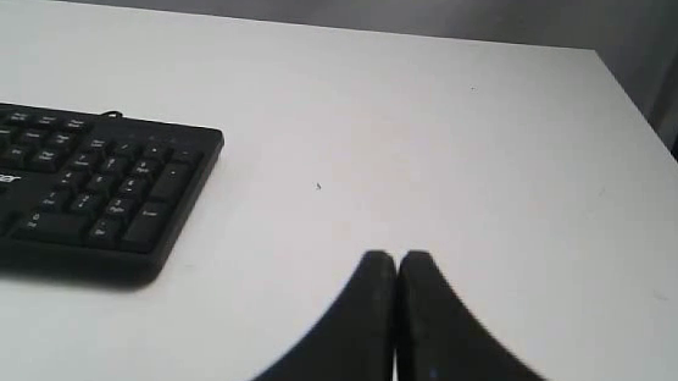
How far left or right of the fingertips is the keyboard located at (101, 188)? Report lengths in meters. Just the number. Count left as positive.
0.169
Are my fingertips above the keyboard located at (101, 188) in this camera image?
no
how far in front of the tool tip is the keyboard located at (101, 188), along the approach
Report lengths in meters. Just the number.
0.231
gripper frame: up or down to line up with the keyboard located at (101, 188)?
down
